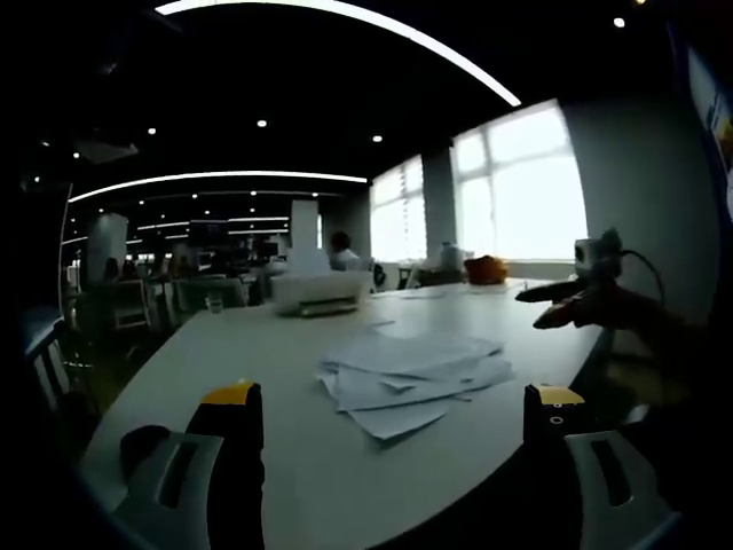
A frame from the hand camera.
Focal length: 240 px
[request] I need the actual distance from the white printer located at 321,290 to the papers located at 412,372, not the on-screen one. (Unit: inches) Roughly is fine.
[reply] approx 26 inches
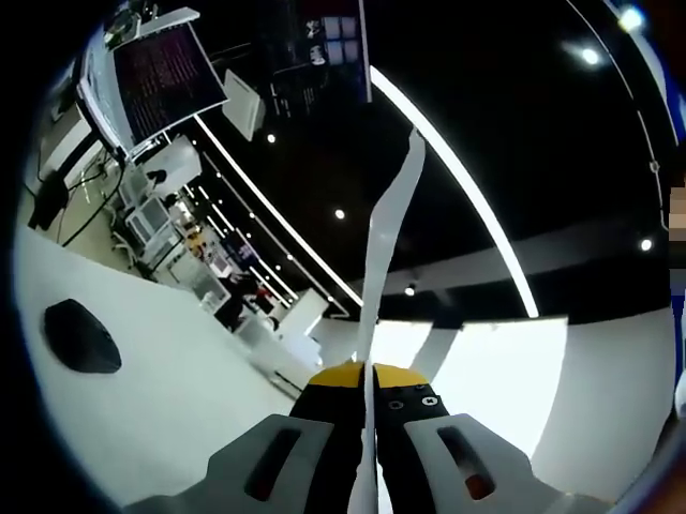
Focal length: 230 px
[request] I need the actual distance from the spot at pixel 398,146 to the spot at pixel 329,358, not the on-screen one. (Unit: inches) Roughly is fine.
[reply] approx 203 inches
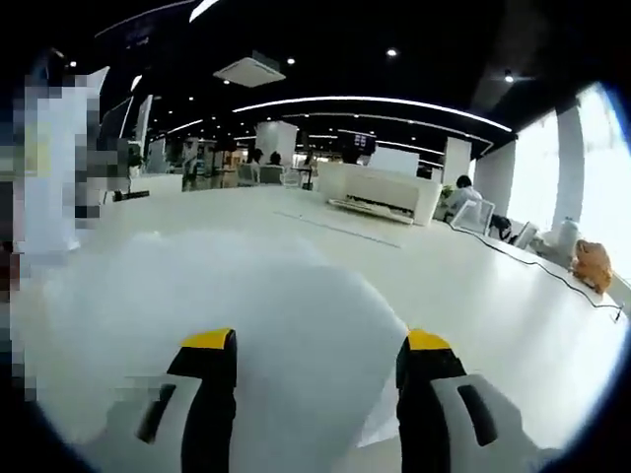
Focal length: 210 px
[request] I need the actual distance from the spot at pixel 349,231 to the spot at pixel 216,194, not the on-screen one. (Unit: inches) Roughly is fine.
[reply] approx 20 inches
